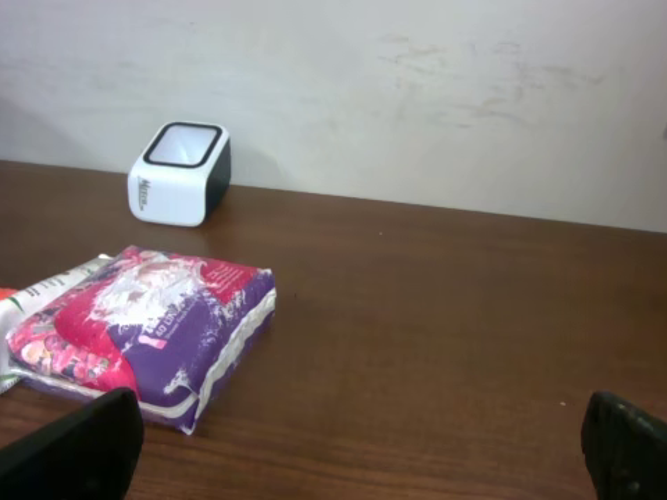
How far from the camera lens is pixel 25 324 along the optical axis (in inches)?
11.44

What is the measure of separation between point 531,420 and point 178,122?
1.678 feet

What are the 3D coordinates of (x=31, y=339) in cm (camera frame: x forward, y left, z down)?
(28.2, 18.3, 5.4)

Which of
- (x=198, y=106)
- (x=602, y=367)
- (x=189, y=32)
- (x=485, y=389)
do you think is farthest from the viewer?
(x=198, y=106)

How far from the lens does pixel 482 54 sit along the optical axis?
52.1cm

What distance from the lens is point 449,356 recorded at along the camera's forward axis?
360 mm

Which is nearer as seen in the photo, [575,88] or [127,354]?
[127,354]

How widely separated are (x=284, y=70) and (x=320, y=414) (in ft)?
1.40

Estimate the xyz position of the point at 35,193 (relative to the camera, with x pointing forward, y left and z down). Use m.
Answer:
(0.591, 0.377, -0.072)

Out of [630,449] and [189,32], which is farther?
[189,32]

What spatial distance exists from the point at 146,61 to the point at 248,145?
0.525ft

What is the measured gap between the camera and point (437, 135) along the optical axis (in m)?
0.57

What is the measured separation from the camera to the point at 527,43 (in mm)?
508

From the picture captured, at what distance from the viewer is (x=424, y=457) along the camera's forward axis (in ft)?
0.91

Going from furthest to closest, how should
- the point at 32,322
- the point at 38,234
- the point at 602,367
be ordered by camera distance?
the point at 38,234
the point at 602,367
the point at 32,322

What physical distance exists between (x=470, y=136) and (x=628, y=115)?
192 millimetres

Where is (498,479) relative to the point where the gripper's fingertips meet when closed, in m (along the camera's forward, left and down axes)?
(0.171, -0.094, 0.105)

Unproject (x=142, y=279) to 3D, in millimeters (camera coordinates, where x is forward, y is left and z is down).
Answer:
(324, 134, 21)

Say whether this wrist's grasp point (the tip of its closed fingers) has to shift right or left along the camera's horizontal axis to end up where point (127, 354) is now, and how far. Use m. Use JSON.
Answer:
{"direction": "left", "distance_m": 0.126}

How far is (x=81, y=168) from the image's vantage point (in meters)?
0.67

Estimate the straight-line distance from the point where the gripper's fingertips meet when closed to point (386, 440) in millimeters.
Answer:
215

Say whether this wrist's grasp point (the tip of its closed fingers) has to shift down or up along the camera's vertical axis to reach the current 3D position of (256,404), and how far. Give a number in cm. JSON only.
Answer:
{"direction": "down", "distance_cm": 7.1}

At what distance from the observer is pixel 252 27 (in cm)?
54.6

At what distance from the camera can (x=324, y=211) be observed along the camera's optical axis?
0.59 meters

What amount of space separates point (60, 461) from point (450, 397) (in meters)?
0.29

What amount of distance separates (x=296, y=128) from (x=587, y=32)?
364 millimetres

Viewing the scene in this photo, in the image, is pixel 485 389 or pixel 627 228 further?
pixel 627 228
